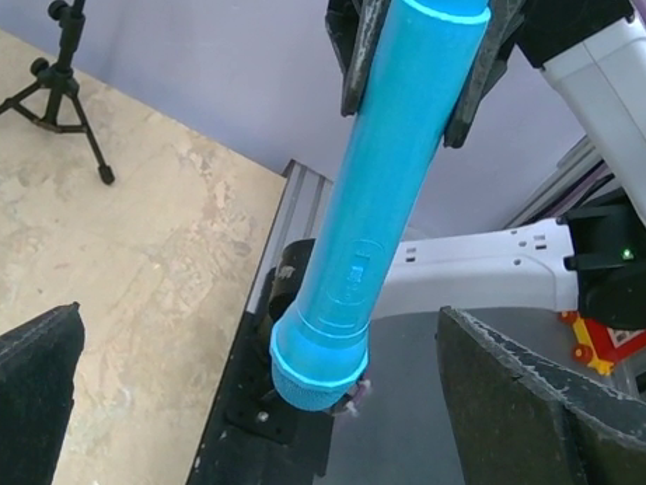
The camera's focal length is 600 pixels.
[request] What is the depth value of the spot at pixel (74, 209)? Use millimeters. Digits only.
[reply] 629
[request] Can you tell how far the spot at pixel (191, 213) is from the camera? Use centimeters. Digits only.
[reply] 70.6
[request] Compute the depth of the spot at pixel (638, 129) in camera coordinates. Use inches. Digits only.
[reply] 15.0
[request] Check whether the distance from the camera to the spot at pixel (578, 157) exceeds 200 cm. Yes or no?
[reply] no
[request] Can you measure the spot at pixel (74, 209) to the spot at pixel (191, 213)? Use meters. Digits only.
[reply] 0.134
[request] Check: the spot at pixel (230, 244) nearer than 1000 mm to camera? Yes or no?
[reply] yes
